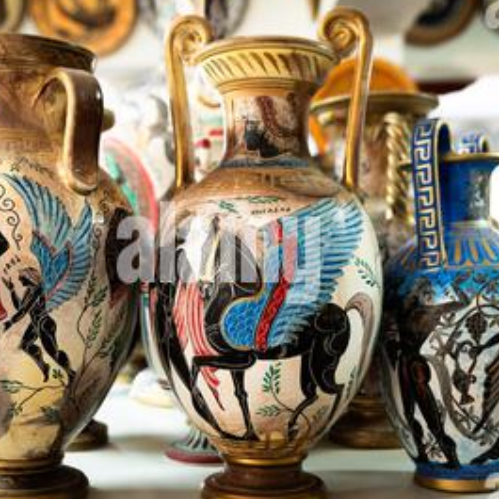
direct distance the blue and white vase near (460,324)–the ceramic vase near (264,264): 14.4 cm
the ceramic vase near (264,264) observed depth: 74.5 cm
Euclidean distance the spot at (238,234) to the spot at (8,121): 16.8 cm
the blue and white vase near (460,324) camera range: 79.7 cm
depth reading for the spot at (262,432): 77.6 cm
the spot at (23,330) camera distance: 75.2 cm
